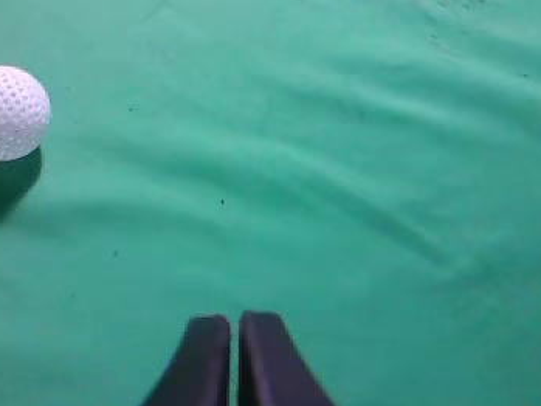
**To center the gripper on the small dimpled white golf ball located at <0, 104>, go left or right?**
Left

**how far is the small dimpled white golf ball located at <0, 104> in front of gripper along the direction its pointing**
195 mm

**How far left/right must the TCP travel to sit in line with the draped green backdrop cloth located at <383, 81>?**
Right 76 mm

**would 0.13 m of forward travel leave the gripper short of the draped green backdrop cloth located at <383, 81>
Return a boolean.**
True

